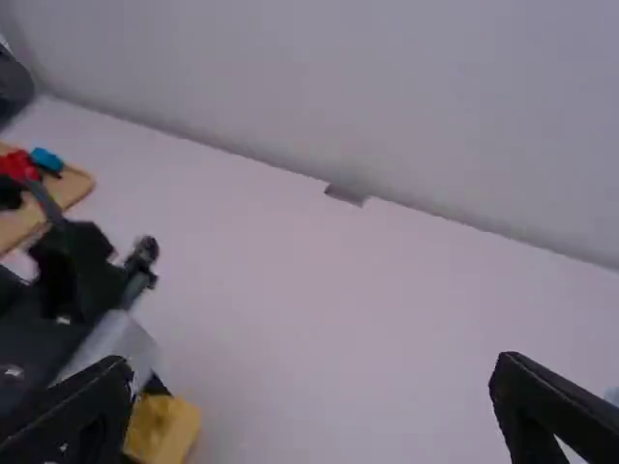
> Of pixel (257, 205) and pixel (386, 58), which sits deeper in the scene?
Pixel (257, 205)
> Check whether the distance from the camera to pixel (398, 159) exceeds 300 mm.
Yes
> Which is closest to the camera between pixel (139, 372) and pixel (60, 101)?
Pixel (139, 372)
